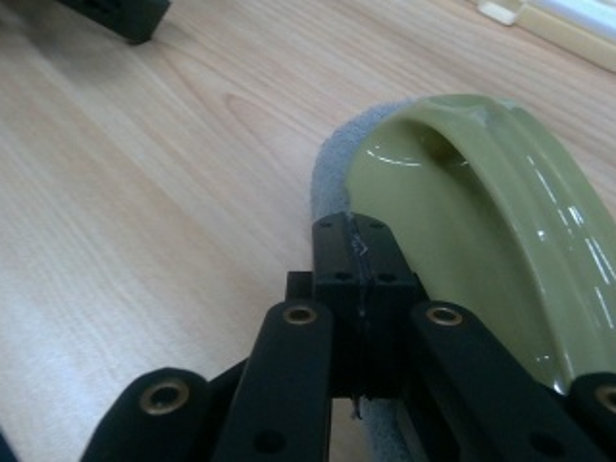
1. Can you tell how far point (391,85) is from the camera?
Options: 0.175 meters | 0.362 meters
0.175 meters
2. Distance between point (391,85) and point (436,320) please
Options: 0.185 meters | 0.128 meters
0.128 meters
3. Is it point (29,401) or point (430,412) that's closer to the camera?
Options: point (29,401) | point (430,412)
point (430,412)
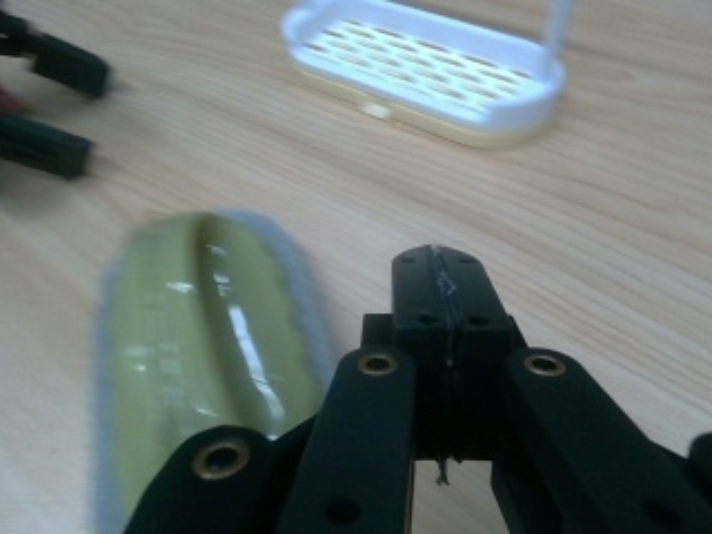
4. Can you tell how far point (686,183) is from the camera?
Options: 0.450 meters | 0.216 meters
0.216 meters
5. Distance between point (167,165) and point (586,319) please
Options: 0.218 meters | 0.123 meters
0.218 meters
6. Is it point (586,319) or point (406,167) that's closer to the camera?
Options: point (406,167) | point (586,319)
point (586,319)
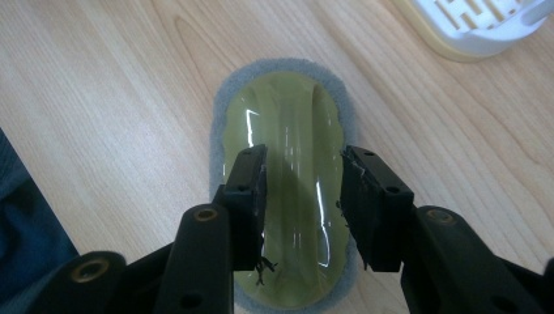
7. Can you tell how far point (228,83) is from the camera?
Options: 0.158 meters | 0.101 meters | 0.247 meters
0.158 meters
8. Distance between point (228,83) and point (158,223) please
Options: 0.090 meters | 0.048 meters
0.090 meters
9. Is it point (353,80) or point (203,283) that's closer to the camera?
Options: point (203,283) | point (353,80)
point (203,283)
